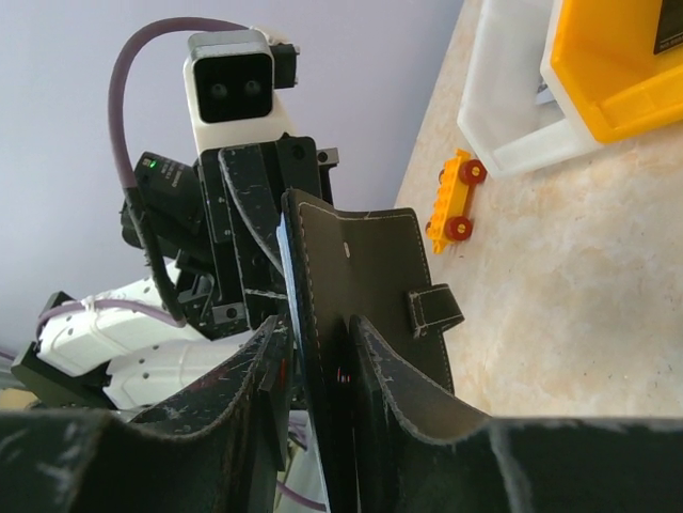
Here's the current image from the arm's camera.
Question: how far away is the spot at column 489, row 204 from the camera in this shot
Reply in plain English.
Answer: About 484 mm.

Question: how far away is the spot at column 316, row 76 from the camera in this shot
Reply in plain English.
Answer: About 735 mm.

Question: how far away is the spot at column 101, row 44 from the camera in this shot
Reply in plain English.
Answer: About 665 mm.

Question: how far away is the spot at column 584, row 222 from the camera in this shot
Reply in plain English.
Answer: About 352 mm.

Question: how far away is the spot at column 676, row 292 from the camera in this shot
Reply in plain English.
Answer: About 269 mm.

